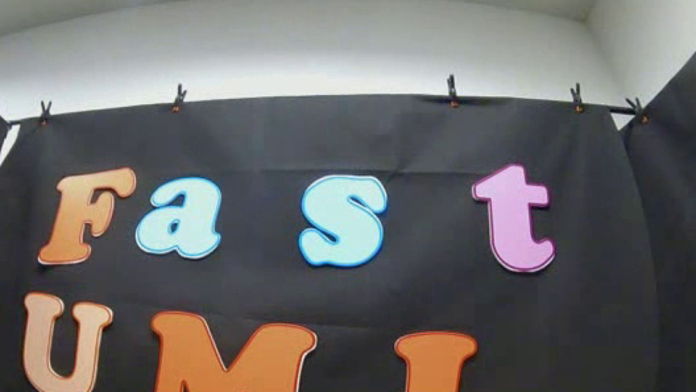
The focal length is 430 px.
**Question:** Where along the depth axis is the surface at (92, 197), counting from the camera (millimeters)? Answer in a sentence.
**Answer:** Looking through the camera, the surface at (92, 197) is about 869 millimeters away.

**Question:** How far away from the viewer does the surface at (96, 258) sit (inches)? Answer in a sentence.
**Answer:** The surface at (96, 258) sits 31.4 inches from the camera.

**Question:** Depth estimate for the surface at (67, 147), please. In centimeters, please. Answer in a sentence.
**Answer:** The depth of the surface at (67, 147) is 96.5 centimeters.

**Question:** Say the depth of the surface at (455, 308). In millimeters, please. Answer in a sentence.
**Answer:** Relative to the camera, the surface at (455, 308) sits at a depth of 706 millimeters.

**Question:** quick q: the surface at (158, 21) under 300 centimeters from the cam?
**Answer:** Yes

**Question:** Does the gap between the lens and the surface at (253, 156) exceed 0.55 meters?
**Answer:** Yes

